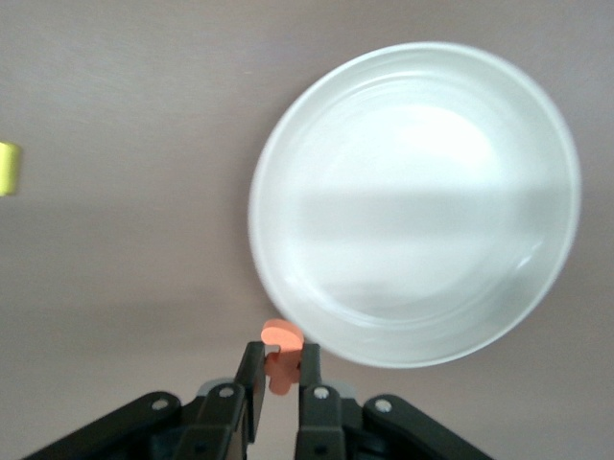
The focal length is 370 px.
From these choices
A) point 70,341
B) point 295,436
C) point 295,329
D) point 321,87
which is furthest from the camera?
point 295,436

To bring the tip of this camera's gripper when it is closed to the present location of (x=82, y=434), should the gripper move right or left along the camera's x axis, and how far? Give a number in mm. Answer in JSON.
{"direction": "left", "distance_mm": 50}

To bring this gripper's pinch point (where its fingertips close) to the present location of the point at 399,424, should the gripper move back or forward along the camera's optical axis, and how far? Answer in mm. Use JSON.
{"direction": "back", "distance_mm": 63}

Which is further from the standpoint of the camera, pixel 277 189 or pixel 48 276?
pixel 48 276

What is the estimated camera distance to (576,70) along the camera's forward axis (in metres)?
0.23

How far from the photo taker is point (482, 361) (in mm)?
272

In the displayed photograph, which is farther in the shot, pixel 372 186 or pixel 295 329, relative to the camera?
pixel 372 186

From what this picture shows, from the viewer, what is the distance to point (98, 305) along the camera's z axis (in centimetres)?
25.6

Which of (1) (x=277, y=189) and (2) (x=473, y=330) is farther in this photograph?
(2) (x=473, y=330)

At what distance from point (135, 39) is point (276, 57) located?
84 mm

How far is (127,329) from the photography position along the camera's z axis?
26.1cm

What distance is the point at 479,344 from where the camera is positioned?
245mm

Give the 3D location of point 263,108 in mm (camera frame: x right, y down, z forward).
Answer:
(-29, -76, 230)

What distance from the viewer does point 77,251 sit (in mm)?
247

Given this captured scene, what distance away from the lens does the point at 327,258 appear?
0.804 feet

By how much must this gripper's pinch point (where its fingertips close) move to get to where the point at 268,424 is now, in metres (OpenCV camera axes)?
(-0.021, 0.086, 0.116)

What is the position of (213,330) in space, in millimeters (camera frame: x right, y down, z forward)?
(-68, 70, 263)

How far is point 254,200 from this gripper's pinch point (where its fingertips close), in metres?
0.10

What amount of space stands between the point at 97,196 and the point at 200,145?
76 millimetres

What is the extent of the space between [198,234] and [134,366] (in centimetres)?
11.2

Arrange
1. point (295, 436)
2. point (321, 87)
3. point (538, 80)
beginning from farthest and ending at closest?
point (295, 436) → point (538, 80) → point (321, 87)

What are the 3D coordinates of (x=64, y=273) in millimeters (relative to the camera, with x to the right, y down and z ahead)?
(-166, 29, 250)

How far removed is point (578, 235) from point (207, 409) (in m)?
0.26

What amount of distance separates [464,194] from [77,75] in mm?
252

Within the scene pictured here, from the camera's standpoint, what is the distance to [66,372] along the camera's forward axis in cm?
26.6

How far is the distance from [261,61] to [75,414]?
0.28 meters

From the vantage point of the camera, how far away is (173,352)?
26.6 cm
